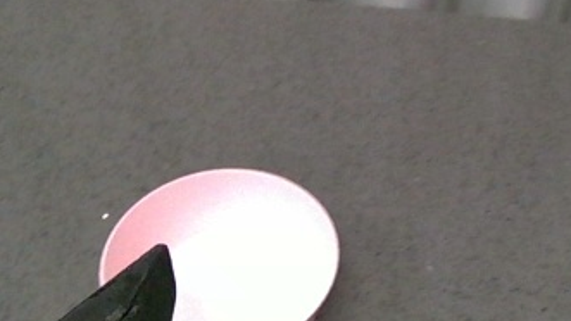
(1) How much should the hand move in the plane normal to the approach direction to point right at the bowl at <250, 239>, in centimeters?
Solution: 9.0 cm left and 21.1 cm down.
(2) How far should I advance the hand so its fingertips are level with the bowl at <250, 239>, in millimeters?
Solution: Roughly 249 mm.
